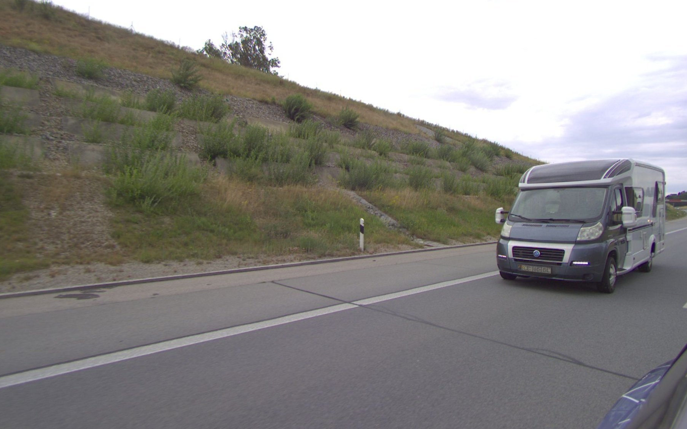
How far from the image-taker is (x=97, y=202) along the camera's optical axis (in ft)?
34.9

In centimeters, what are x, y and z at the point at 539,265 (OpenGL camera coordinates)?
(383, -97, -758)

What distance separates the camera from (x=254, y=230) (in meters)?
12.5

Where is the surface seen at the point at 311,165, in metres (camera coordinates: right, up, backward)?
(-1.65, 2.45, -19.47)

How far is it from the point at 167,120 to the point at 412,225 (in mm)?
13283

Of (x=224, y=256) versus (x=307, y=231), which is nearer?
(x=224, y=256)

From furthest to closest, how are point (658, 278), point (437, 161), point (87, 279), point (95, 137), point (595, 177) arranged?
point (437, 161)
point (95, 137)
point (658, 278)
point (595, 177)
point (87, 279)

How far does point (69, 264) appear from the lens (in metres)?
8.08

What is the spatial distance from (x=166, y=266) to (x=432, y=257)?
25.9 ft

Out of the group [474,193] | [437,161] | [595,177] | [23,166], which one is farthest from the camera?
[437,161]

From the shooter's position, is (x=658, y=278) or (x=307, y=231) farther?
(x=307, y=231)

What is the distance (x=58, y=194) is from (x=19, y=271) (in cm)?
355

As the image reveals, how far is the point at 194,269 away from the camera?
871 cm

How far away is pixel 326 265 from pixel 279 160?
910 cm

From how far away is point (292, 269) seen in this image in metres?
9.52

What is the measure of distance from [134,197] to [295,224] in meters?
5.30

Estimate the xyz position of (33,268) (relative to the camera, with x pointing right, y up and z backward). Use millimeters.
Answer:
(-6277, -1050, -7480)

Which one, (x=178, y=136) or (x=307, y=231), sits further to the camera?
(x=178, y=136)

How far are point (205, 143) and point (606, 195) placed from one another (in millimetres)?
16002

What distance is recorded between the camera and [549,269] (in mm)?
7489

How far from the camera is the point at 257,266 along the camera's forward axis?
9.52 meters

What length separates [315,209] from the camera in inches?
609

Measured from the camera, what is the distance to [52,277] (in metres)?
7.17
